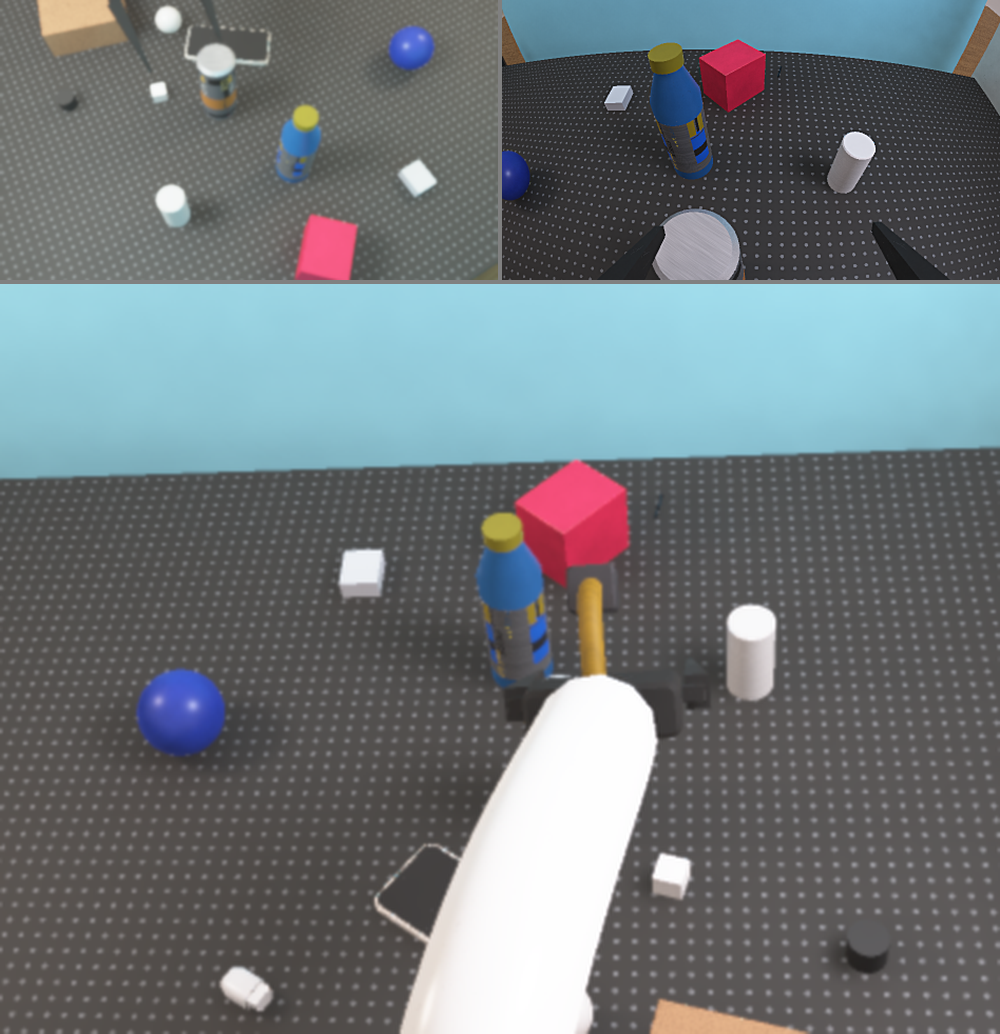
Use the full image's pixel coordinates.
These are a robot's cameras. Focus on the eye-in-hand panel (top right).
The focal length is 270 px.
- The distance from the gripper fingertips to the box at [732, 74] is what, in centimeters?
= 26.9
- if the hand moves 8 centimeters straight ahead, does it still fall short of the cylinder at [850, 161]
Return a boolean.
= true
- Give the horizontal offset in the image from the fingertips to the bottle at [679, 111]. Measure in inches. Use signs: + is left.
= +3.1
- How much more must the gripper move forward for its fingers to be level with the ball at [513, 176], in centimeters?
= 12.3
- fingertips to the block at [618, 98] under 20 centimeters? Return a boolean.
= false
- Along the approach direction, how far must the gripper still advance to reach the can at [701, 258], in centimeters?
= 1.4
